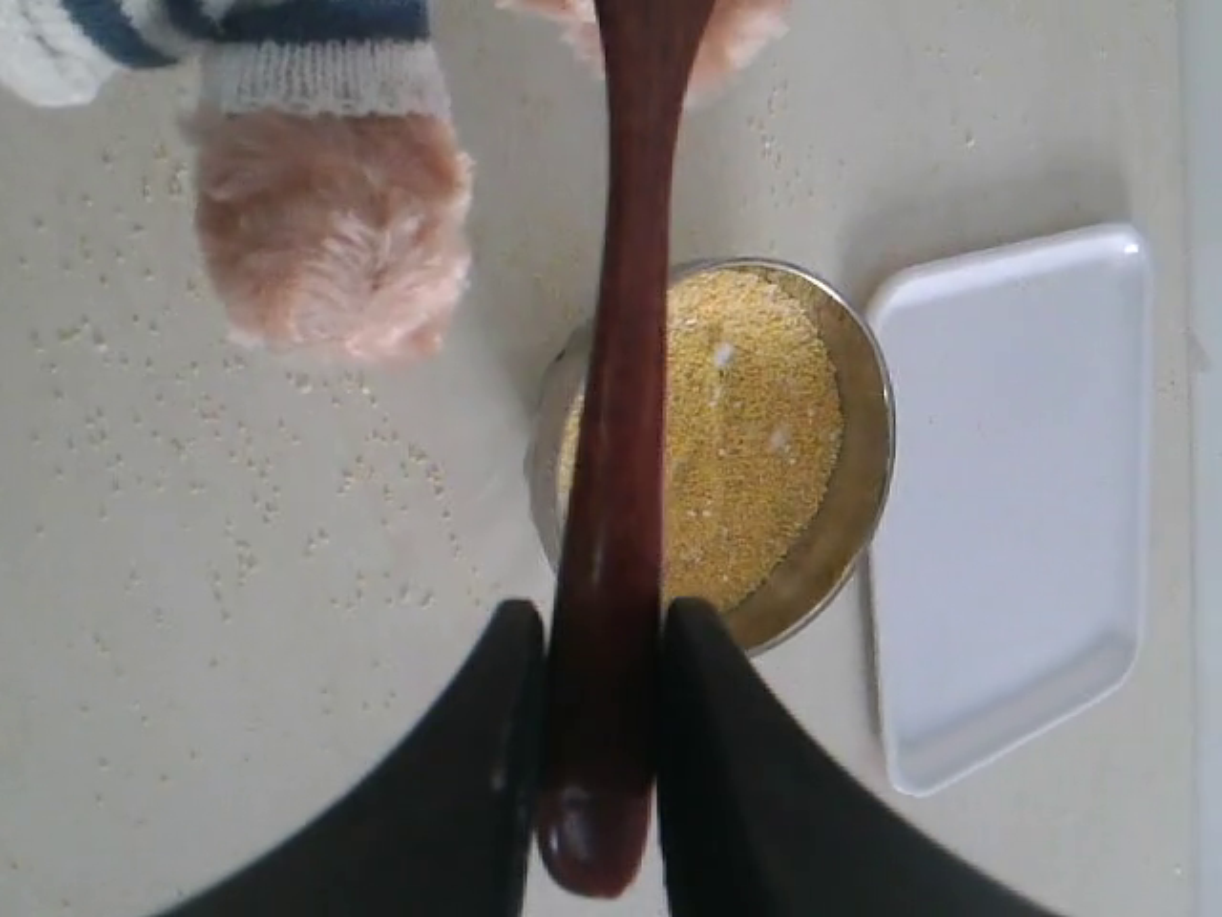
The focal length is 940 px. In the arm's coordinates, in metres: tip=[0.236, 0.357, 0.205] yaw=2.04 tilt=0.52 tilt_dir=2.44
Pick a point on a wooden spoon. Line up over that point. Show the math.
Wooden spoon: pixel (625, 362)
Going straight down, the gripper lands at: (287, 420)
Gap right in the picture ~ 0.001 m
Gap up in the picture ~ 0.039 m
Picture right, in the arm's axes = (cos(yaw), sin(yaw)) = (cos(2.04), sin(2.04)) = (-0.452, 0.892)
Picture up, in the arm's axes = (-sin(yaw), cos(yaw)) = (-0.892, -0.452)
Move = gap right * picture right + gap up * picture up = 0.001 * (-0.452, 0.892) + 0.039 * (-0.892, -0.452) = (-0.035, -0.017) m
Goal = tip + move = (0.236, 0.357) + (-0.035, -0.017) = (0.201, 0.340) m
Length of the move = sqrt((-0.035)**2 + (-0.017)**2) = 0.039 m
Lined up already (within 0.02 m)? 0.039 >= 0.02, so no
